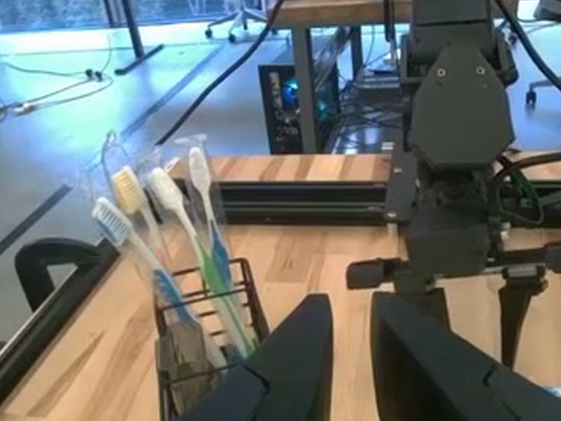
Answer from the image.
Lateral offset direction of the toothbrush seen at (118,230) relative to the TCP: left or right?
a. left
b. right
a
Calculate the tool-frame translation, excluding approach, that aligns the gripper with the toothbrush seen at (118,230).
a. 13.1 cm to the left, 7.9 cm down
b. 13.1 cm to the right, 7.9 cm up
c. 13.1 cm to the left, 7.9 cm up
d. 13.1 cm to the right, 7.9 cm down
a
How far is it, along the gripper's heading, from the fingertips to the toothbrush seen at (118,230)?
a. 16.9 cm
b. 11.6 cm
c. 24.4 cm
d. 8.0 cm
c
